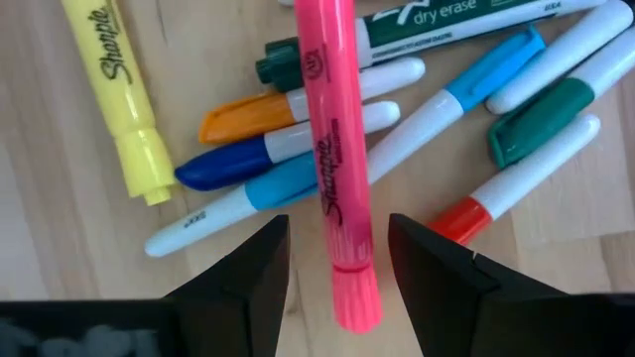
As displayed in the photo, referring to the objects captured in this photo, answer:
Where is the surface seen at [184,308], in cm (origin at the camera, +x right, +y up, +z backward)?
(-1.4, -1.5, -3.5)

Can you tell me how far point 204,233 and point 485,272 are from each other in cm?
9.9

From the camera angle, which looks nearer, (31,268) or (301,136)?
(301,136)

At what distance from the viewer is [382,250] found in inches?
5.11

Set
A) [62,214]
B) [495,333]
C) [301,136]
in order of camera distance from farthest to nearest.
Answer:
1. [62,214]
2. [301,136]
3. [495,333]

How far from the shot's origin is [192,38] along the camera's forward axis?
0.429 ft

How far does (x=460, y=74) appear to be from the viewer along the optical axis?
0.116 metres

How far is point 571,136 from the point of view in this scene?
11.1cm

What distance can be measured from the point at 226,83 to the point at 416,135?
0.077 m

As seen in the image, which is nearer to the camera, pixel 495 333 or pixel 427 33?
pixel 495 333

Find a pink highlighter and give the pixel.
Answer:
[332,188]

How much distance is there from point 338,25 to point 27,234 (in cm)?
16.2

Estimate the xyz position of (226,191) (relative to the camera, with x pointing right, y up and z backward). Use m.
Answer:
(-0.036, -0.007, -0.131)

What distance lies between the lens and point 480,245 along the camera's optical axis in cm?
12.7

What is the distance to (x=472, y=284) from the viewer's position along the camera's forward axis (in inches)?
2.42

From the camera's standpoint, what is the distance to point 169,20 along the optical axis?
13.1 centimetres

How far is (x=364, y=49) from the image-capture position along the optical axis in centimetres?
11.1

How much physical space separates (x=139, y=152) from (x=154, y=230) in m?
0.037
